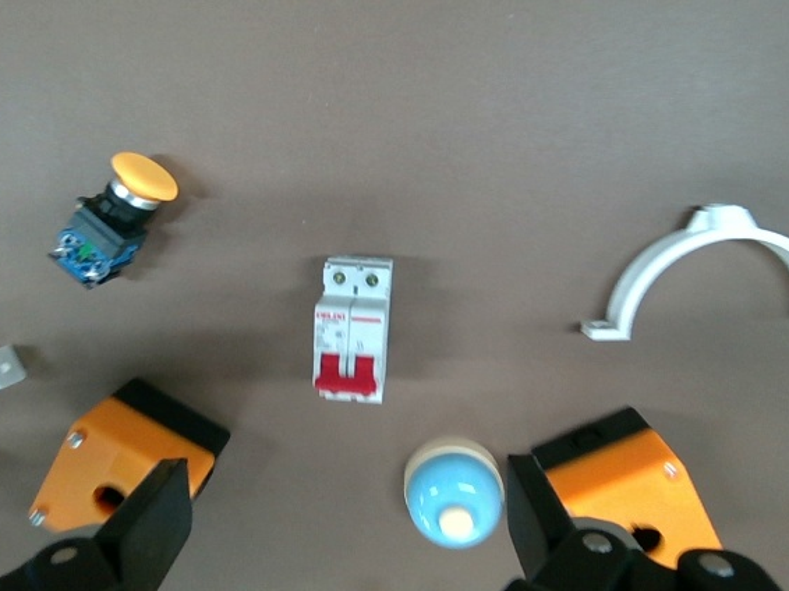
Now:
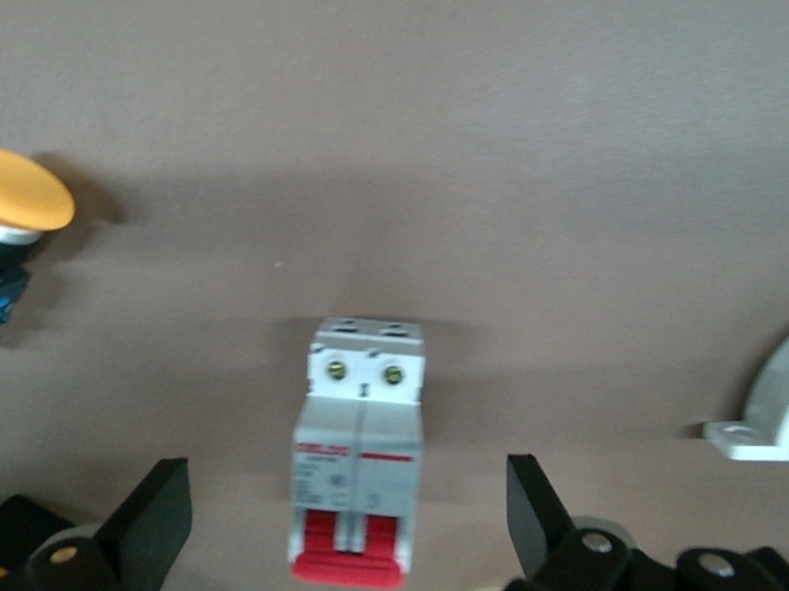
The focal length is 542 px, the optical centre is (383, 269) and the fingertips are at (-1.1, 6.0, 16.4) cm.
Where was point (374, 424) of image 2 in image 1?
[360, 304]
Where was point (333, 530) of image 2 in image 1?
[338, 364]
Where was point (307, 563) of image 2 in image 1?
[323, 382]
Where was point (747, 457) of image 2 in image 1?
[600, 338]
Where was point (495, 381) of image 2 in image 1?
[442, 294]
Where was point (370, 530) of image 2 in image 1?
[358, 364]
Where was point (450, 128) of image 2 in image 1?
[409, 134]
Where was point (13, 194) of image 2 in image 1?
[145, 179]
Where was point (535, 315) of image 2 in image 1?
[467, 251]
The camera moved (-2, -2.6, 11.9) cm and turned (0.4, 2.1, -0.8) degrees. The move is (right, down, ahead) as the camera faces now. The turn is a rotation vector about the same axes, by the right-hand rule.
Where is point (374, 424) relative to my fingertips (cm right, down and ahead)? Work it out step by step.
Same point in image 1: (360, 304)
Lens distortion: small
Corrected for the turn = (360, 304) rotated by (-0.4, -2.1, 0.8) degrees = (340, 307)
Shift in y = 307 - 424 = -117 px
Pixels from centre = 307 - 269 = 38 px
Depth = (focal length * move down - pixels from centre * move ahead) / shift = (542 * (-2.6) - 38 * 11.9) / (-117) = (-1409.2 - 452.2) / (-117) = -1861.4 / (-117) = 15.9 cm
Right of the camera = (x - centre x) * depth / focal length = (374 - 383) * 15.9 / 542 = -0.3 cm
Down from the camera = (y - centre y) * depth / focal length = (424 - 269) * 15.9 / 542 = 4.5 cm
From the fingertips = (right, down, depth) - fingertips = (-0.3, 4.5, 15.9) - (-1.1, 6.0, 16.4) = (0.8, -1.5, -0.5) cm
Is that point where the fingertips would close? maybe
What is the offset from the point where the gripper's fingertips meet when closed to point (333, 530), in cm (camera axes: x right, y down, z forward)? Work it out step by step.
Same point in image 1: (338, 364)
Lens distortion: small
Corrected for the turn = (338, 364) rotated by (-0.4, -2.1, 0.8) degrees = (317, 367)
Shift in y = 367 - 530 = -163 px
Pixels from centre = 367 - 269 = 98 px
Depth = (focal length * move down - pixels from centre * move ahead) / shift = (542 * (-2.6) - 98 * 11.9) / (-163) = (-1409.2 - 1166.2) / (-163) = -2575.4 / (-163) = 15.8 cm
Right of the camera = (x - centre x) * depth / focal length = (333 - 383) * 15.8 / 542 = -1.5 cm
Down from the camera = (y - centre y) * depth / focal length = (530 - 269) * 15.8 / 542 = 7.6 cm
From the fingertips = (right, down, depth) - fingertips = (-1.5, 7.6, 15.8) - (-1.1, 6.0, 16.4) = (-0.4, 1.6, -0.6) cm
Is that point where the fingertips would close? maybe
